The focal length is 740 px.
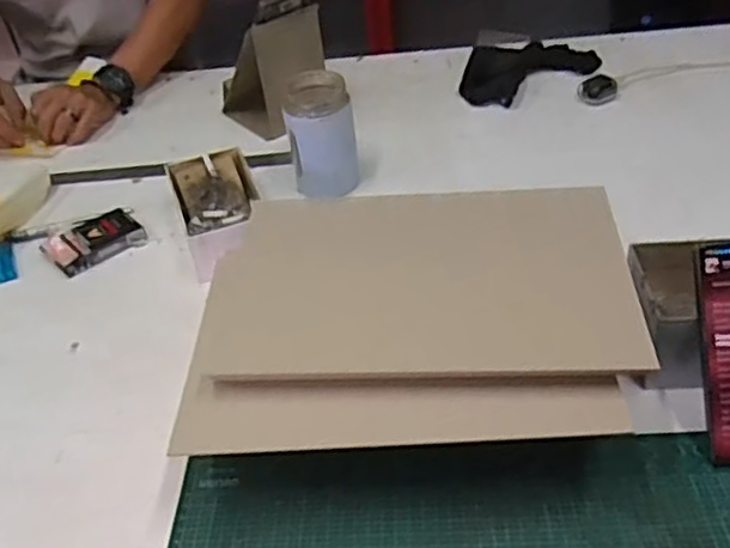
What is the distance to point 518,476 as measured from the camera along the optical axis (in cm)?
56.1

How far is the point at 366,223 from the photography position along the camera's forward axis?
641 mm

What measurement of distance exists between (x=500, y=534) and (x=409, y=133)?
597mm

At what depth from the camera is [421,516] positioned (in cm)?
54.5

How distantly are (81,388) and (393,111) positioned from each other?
1.880ft

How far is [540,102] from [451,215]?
465 millimetres

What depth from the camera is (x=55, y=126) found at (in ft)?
3.399

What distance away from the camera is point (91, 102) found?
1.047 meters

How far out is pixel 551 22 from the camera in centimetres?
227.3

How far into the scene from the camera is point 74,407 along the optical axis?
0.682 meters

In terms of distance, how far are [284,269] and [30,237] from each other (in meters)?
0.410

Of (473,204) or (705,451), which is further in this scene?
(473,204)

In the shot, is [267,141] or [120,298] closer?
[120,298]

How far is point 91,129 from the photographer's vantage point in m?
1.073

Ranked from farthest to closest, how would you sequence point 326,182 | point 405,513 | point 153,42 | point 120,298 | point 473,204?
1. point 153,42
2. point 326,182
3. point 120,298
4. point 473,204
5. point 405,513

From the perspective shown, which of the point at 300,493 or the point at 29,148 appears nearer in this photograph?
the point at 300,493

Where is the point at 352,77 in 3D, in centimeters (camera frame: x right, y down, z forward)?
(-1.9, -30.1, 112.9)

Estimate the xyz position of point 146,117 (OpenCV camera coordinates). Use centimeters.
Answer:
(-32.9, -23.5, 111.1)

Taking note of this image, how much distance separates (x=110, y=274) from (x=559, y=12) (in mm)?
1867

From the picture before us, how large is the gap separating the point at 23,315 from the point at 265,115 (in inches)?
16.47

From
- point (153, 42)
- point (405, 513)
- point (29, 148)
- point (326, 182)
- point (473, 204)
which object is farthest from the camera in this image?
point (153, 42)

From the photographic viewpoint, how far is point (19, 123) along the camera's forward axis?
3.401 ft

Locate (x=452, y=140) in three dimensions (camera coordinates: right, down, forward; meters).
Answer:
(0.115, -0.175, 0.967)
